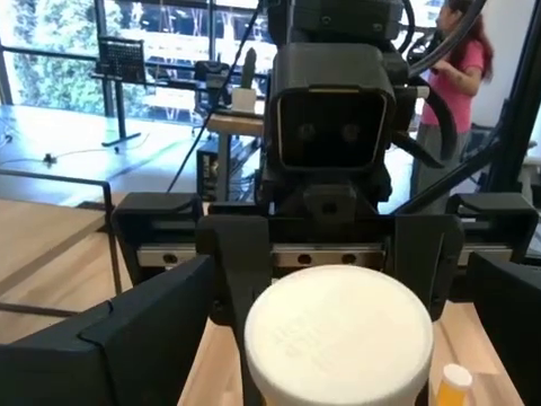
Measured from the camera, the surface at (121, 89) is 421 cm away.
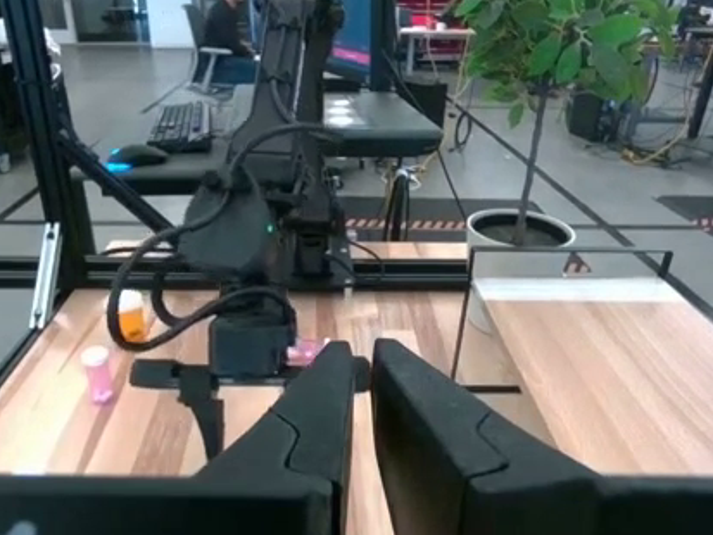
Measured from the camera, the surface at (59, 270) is 77 cm away.
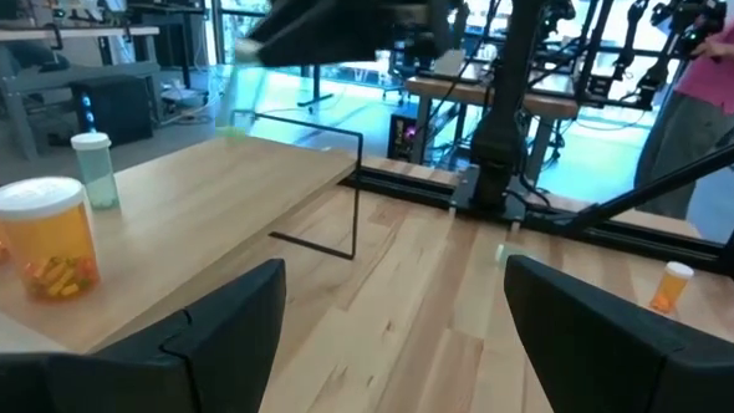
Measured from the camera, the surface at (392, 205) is 73 cm away.
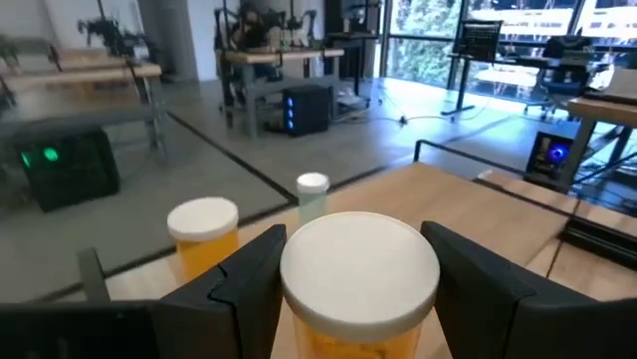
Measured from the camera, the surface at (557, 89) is 376 cm away.
